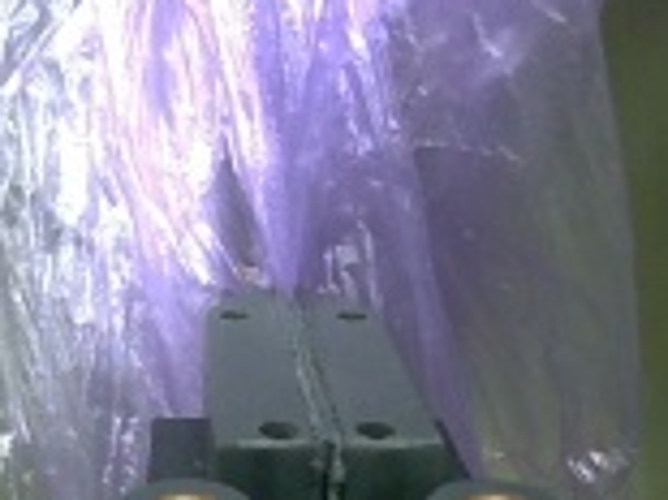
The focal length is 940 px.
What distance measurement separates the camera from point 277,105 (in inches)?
5.00

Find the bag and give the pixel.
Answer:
[161, 101]

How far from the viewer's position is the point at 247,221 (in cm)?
12.5

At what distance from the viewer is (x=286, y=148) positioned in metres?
0.126

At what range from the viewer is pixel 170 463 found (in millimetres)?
86

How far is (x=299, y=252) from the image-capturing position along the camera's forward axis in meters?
0.124

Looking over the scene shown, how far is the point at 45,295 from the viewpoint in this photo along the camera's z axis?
0.136 metres
